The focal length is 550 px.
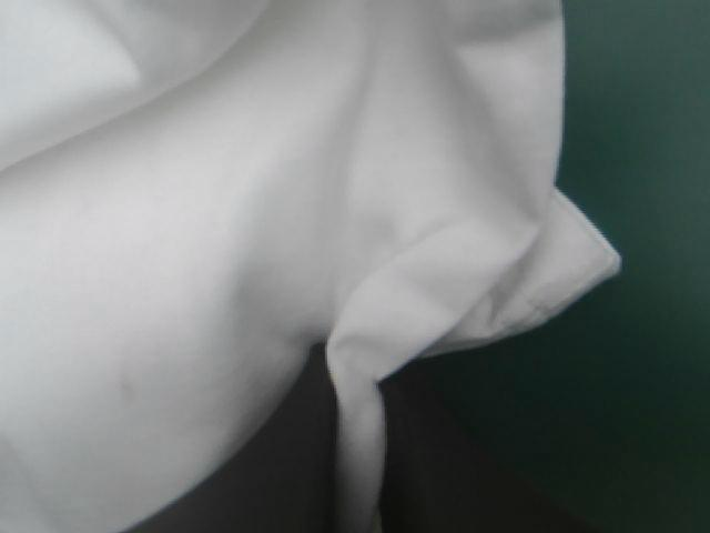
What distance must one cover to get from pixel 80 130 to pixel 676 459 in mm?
133

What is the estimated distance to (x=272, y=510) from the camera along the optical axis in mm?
63

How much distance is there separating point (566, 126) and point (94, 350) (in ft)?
0.340

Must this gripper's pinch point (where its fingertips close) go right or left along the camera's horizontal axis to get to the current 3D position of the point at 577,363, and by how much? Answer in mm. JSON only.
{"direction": "right", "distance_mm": 40}

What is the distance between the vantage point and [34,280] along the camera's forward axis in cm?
11.9

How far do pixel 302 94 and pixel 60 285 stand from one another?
66 millimetres

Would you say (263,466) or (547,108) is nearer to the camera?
(263,466)

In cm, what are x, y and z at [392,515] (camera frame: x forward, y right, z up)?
(7.9, 0.5, -3.9)

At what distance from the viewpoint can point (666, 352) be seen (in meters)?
0.096

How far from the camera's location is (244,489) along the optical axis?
6.8 centimetres

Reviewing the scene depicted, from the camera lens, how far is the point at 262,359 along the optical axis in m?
0.114

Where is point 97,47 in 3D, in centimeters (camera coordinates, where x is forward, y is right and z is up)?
(11.4, -5.3, 4.0)

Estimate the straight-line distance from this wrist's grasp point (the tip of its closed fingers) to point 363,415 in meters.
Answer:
0.025

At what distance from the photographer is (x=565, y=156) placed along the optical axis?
0.310 feet

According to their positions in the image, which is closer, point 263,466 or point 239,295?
point 263,466

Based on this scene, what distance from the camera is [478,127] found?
99 millimetres

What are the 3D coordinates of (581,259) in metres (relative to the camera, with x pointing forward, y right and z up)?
(0.097, 0.040, -0.003)

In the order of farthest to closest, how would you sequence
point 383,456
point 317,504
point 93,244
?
point 93,244 → point 383,456 → point 317,504

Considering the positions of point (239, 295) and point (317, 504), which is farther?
point (239, 295)

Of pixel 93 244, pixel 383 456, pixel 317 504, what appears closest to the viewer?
pixel 317 504

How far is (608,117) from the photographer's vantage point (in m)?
0.090

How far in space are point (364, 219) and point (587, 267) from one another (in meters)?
0.041

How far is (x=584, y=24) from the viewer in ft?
0.292

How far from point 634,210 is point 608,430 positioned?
42mm

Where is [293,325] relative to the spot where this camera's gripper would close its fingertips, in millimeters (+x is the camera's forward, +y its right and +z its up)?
(-9, -14, 14)
